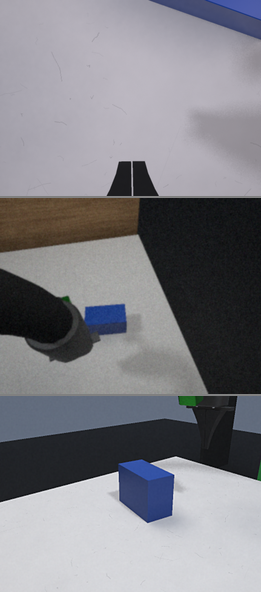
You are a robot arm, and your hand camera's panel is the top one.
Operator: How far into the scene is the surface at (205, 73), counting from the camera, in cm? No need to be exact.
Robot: 22
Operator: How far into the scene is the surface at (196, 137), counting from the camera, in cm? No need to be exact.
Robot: 24
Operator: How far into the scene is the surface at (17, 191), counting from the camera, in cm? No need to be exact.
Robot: 27
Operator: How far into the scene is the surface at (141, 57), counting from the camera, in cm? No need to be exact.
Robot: 22
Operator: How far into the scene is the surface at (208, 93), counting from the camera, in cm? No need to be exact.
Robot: 23
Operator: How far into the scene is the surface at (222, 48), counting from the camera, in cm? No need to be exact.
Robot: 21
